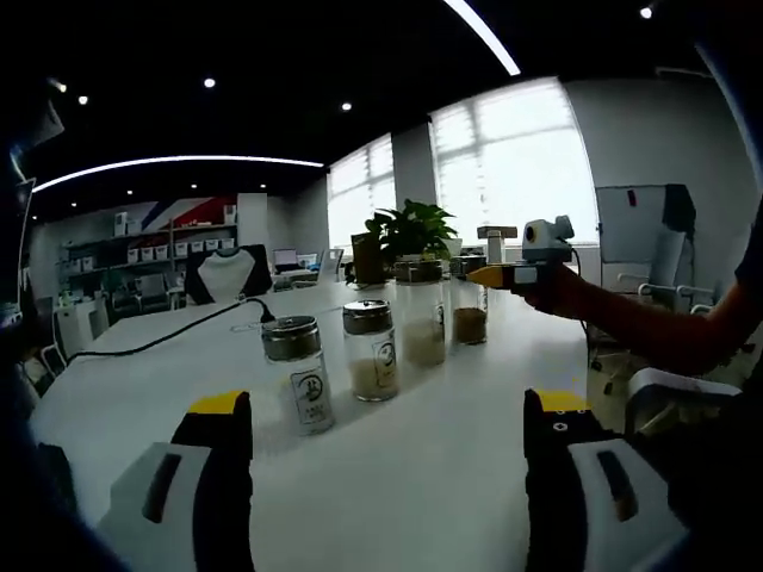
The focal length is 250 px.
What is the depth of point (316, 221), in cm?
455.0
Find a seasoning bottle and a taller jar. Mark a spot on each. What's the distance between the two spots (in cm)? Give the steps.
Seasoning bottle: pixel (290, 339), depth: about 15.6 cm
Taller jar: pixel (417, 279), depth: about 27.1 cm
Offset in the image plane: about 10.5 cm
Depth offset = 27.1 - 15.6 = 11.5 cm
Straight-line distance = sqrt(offset in the image plane^2 + depth offset^2) = sqrt(10.5^2 + 11.5^2) = 15.6 cm
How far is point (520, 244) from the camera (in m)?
2.09
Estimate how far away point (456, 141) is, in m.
2.42
